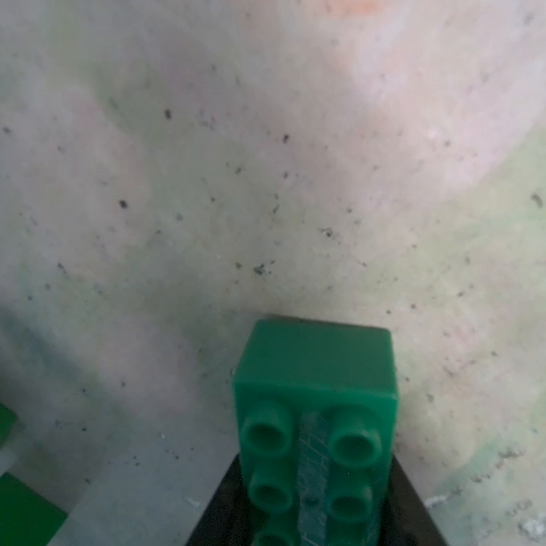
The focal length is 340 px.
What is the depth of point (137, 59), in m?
0.063
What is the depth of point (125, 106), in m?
0.067
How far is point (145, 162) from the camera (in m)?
0.071
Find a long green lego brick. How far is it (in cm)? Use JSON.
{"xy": [316, 373], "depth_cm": 6.6}
